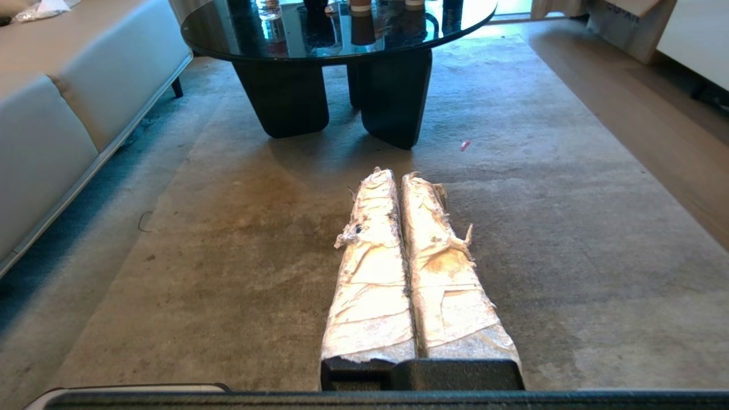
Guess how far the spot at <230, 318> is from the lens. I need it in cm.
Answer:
81.9cm.
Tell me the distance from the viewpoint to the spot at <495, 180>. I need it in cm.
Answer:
110.6cm.
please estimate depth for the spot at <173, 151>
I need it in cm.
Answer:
134.9cm.
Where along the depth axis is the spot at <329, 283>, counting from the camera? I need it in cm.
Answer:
87.5cm.
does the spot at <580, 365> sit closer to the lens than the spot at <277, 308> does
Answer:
Yes.
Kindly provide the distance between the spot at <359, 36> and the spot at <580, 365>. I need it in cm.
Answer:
85.5cm.
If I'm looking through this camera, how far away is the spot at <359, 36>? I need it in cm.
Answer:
88.4cm.
